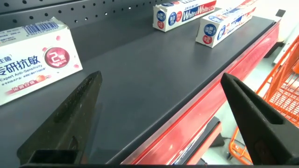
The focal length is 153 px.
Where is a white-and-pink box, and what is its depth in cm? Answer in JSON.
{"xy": [32, 55], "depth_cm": 18.1}
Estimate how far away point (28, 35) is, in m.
0.179
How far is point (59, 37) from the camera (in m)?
0.191
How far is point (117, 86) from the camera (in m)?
0.208
